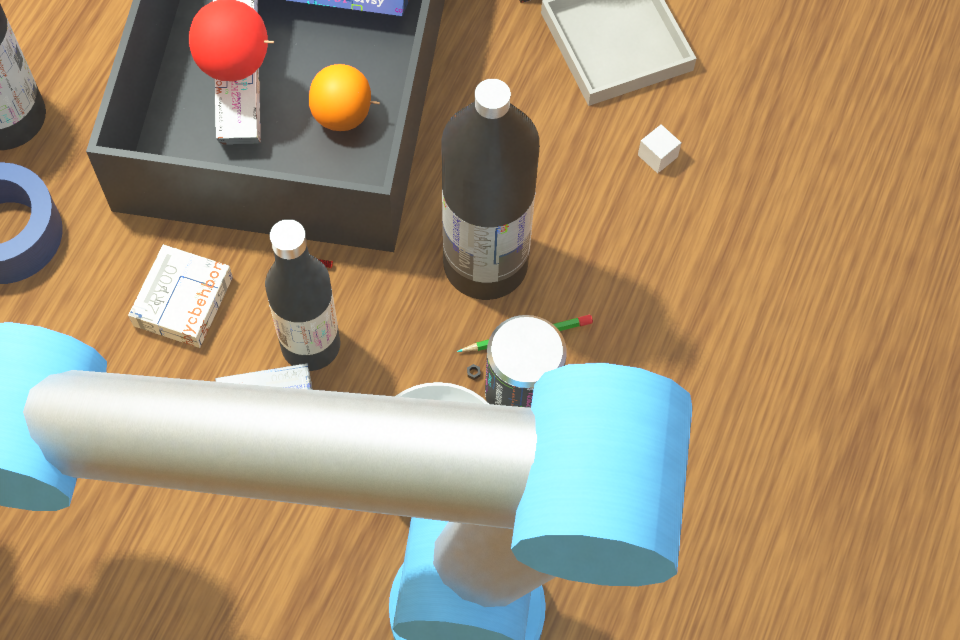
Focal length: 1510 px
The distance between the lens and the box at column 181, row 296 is 5 feet.
